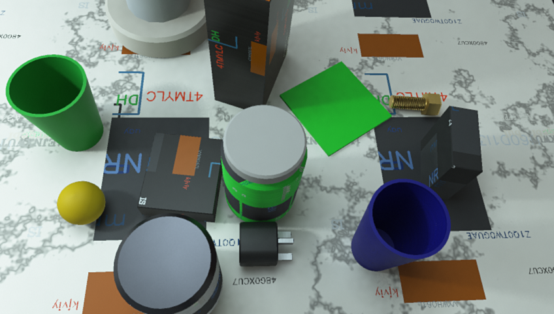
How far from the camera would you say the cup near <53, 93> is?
16.9 in
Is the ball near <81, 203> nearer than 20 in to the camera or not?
Yes
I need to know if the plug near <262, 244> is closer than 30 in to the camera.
Yes
